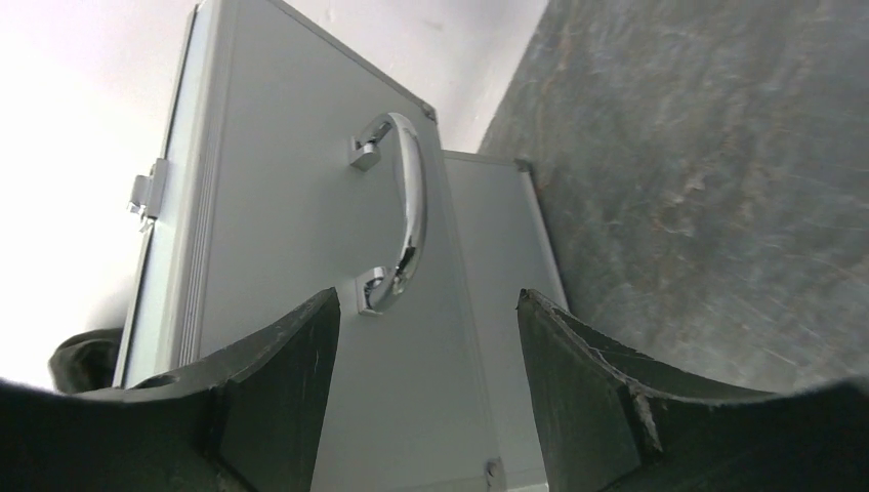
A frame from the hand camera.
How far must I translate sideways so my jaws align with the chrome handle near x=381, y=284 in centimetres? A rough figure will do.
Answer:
About 2 cm left, I think.
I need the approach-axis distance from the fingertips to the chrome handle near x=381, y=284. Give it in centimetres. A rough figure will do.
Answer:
The chrome handle near x=381, y=284 is 2 cm ahead.
